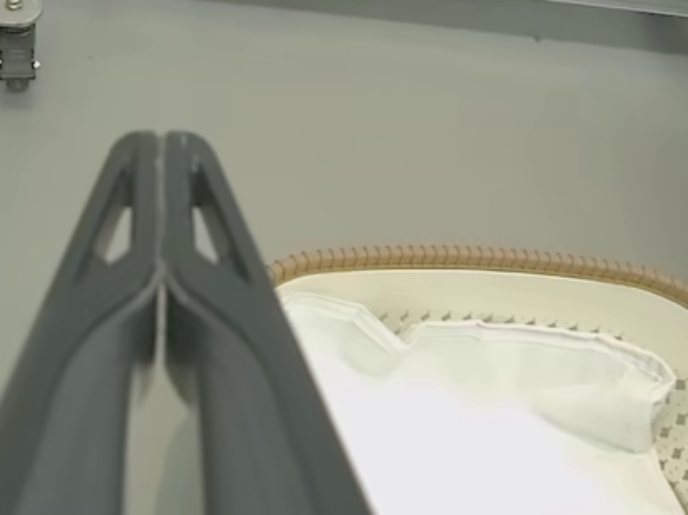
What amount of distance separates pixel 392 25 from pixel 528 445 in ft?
1.47

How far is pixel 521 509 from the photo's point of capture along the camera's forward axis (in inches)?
20.23

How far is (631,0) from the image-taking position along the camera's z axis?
83.3cm

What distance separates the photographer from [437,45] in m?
0.83

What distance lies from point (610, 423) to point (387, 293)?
16.3cm

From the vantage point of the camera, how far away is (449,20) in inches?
33.83

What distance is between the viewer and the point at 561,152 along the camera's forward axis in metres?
0.78

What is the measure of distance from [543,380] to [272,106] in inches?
12.56

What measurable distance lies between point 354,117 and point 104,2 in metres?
0.27

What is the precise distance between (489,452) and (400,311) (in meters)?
0.10

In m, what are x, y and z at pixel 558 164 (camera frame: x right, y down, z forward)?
(0.183, -0.084, 0.769)

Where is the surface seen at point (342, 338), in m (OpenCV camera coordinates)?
(-0.002, 0.044, 0.484)

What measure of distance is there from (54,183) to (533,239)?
38.2cm

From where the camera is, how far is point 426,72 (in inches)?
31.53

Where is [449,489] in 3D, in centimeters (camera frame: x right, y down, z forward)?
(5.6, 12.7, 51.1)

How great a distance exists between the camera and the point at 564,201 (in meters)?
0.74

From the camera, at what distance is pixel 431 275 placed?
18.84 inches

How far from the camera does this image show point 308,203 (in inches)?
26.33
